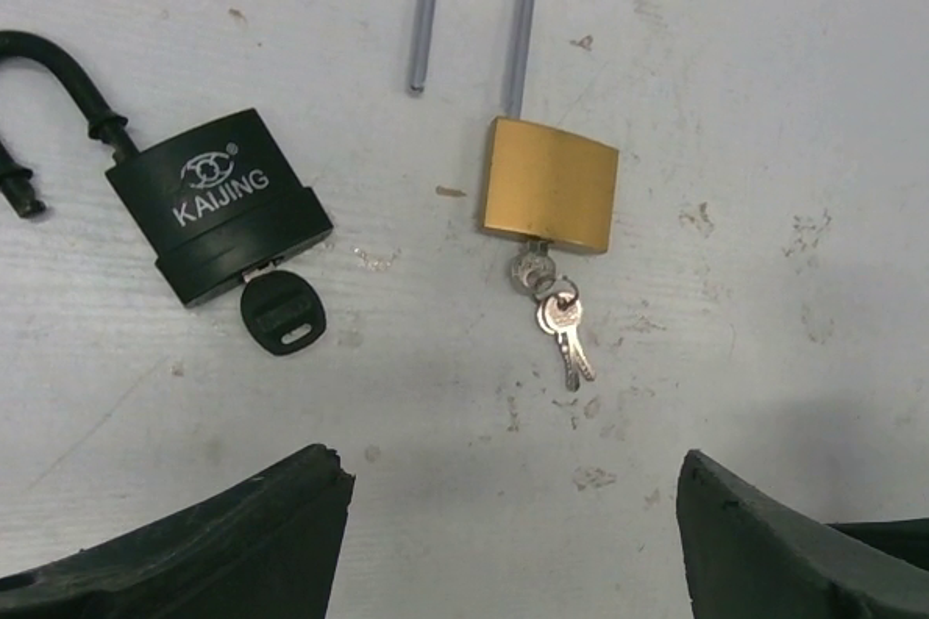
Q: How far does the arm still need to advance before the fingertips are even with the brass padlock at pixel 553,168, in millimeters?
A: 163 millimeters
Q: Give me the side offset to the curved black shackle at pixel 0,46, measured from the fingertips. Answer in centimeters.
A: 16.1 centimeters to the left
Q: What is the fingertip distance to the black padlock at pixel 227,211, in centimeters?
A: 13.7 centimeters
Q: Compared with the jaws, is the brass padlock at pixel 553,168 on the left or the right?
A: Right
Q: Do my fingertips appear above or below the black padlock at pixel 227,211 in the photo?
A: Below
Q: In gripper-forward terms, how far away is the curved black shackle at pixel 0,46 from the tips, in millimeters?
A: 129 millimeters
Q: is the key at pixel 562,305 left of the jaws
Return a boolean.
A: False
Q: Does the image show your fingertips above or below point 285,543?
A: Above
